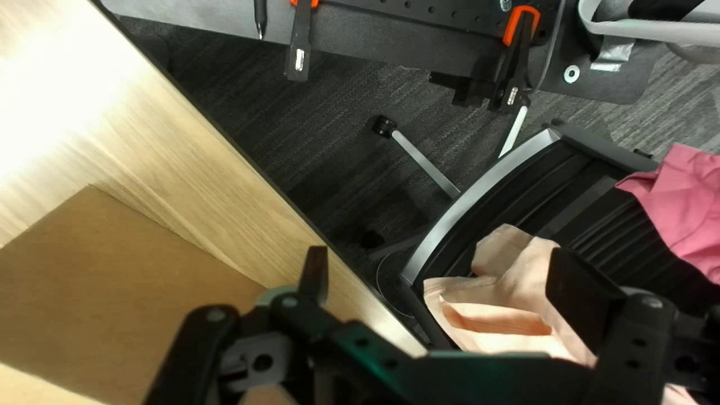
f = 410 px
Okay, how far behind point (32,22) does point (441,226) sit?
422 mm

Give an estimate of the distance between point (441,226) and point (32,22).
683 mm

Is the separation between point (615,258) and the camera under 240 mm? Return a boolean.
false

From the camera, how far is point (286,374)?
116 mm

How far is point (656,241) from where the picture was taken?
555 mm

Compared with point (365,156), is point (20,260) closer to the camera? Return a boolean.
true

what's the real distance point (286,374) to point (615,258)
596 mm

